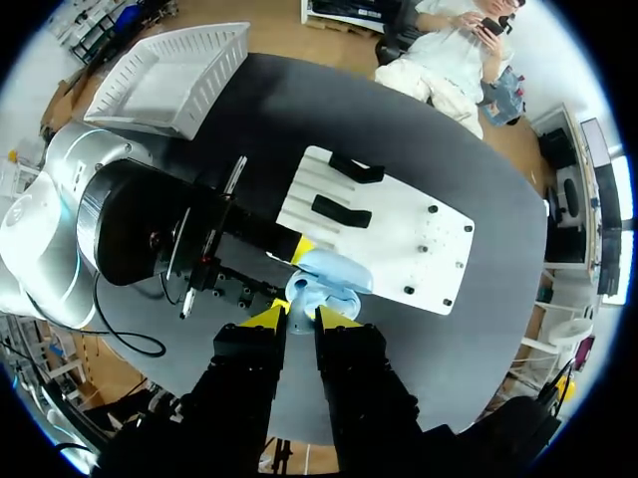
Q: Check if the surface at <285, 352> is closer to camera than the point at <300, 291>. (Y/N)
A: N
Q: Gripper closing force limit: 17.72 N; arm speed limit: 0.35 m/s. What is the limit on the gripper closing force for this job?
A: 17.72 N
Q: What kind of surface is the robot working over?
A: The robot is working over a dark grey tabletop with a rounded edge.
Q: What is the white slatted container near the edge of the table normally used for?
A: Holding or storing items
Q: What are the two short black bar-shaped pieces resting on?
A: The two black pieces are on the white rectangular board.
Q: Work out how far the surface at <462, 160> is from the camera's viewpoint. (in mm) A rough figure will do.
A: Looks like 285mm.
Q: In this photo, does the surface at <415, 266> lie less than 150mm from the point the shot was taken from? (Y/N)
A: N
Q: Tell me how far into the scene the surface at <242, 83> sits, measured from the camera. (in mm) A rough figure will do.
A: Close to 286mm.
